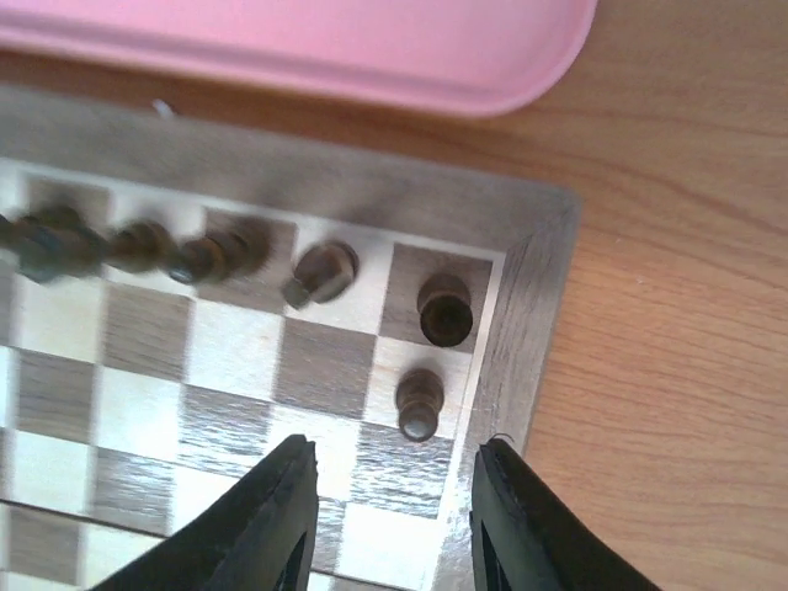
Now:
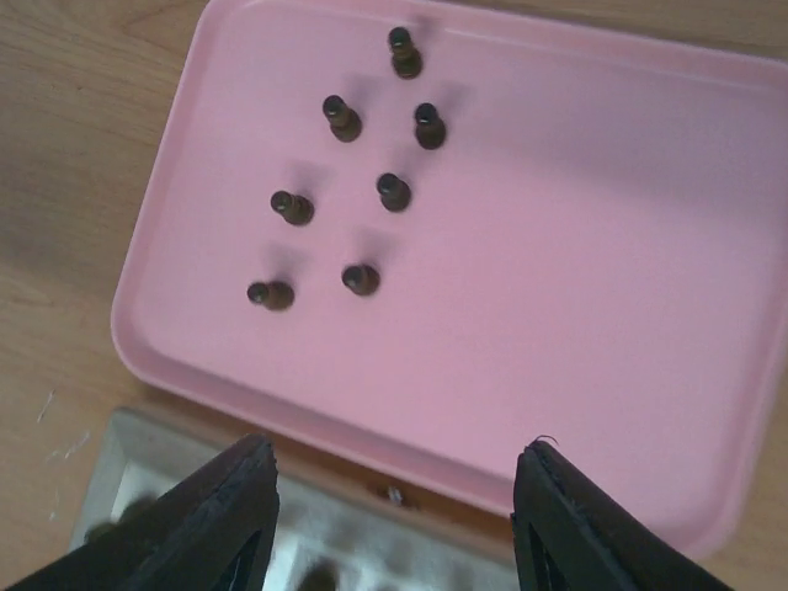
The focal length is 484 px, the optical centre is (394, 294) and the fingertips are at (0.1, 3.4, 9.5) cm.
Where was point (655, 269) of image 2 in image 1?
out of view
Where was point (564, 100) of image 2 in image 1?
out of view
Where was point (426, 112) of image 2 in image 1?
out of view
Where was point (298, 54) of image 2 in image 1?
out of view
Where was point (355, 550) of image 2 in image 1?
[102, 165]
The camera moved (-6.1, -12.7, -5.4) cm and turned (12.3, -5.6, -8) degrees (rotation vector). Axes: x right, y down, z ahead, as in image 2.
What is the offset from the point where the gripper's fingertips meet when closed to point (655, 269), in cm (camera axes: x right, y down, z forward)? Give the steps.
Same point in image 1: out of view, so can't triangulate
Estimated depth ≈ 21.7 cm
Right of the camera = (x − centre x) × depth ÷ focal length = (655 − 394) × 21.7 ÷ 484 = 11.7 cm
Down from the camera = (y − centre y) × depth ÷ focal length = (269 − 294) × 21.7 ÷ 484 = -1.1 cm
From the fingertips = (right, down, depth) − fingertips = (11.7, -1.1, 21.7) − (0.1, 3.4, 9.5) = (11.6, -4.5, 12.2) cm
Is that point where the fingertips would close? no
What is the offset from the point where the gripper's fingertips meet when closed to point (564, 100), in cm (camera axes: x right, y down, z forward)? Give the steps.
Same point in image 1: out of view, so can't triangulate
Estimated depth ≈ 22.8 cm
Right of the camera = (x − centre x) × depth ÷ focal length = (564 − 394) × 22.8 ÷ 484 = 8.0 cm
Down from the camera = (y − centre y) × depth ÷ focal length = (100 − 294) × 22.8 ÷ 484 = -9.1 cm
From the fingertips = (right, down, depth) − fingertips = (8.0, -9.1, 22.8) − (0.1, 3.4, 9.5) = (7.9, -12.5, 13.3) cm
Is that point where the fingertips would close? no
